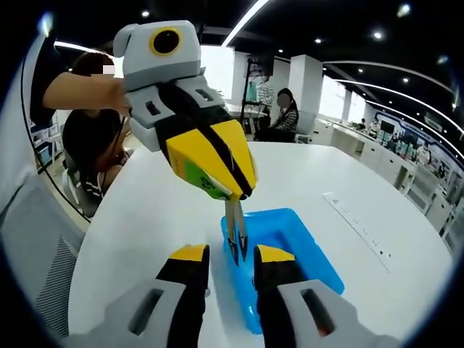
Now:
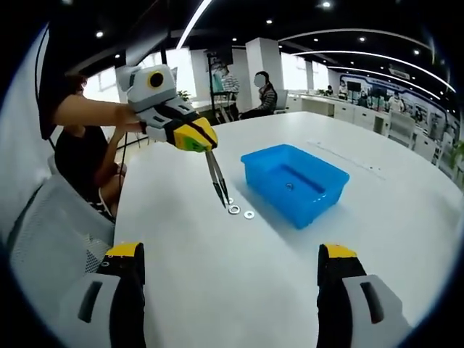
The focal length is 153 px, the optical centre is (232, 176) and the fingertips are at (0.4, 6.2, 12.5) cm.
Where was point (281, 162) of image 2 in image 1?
[277, 228]
